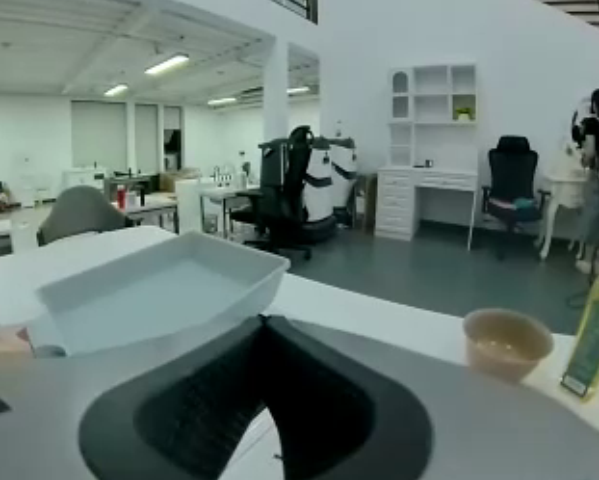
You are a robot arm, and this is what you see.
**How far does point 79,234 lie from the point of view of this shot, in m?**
1.426 m.

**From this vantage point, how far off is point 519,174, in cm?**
257.7 cm.

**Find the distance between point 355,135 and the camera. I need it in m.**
3.512 m.

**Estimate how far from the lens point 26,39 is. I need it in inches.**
88.1 in.

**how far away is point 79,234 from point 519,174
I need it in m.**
3.753 m.

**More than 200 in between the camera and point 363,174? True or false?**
False.

